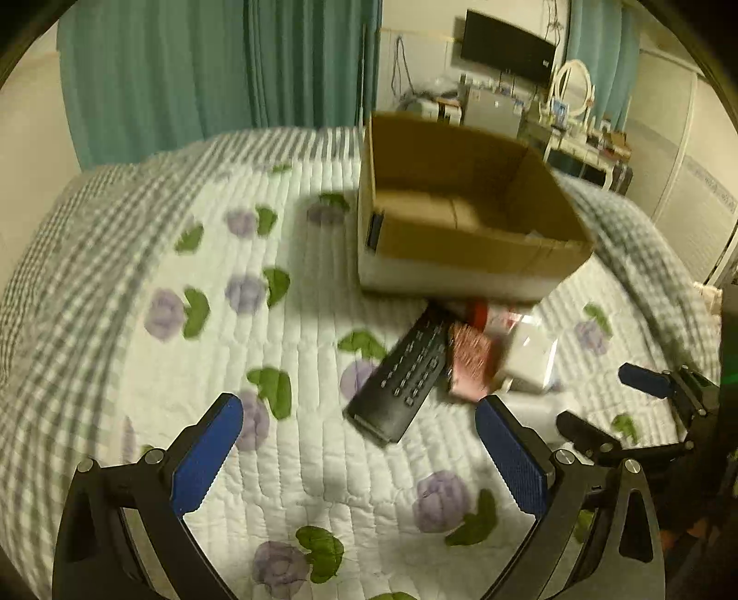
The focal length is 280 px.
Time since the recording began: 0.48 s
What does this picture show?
A gripper's open jaws reach over a floral quilted bedspread where a remote control, a few small items and an open cardboard box are lying.
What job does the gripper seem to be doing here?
It seems to be getting ready to pick up one of the small items near the box.
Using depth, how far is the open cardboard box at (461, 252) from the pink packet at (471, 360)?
9.1 cm
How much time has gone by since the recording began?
0.48 s
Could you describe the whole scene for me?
A bed is covered with a white quilted spread that has purple flowers, green leaves and a checked border. An open cardboard box sits on it with a black remote and several small items in front, while gripper jaws with blue pads reach in from below. Behind the bed are teal curtains, a dark screen on the wall and a dressing table with an oval mirror.
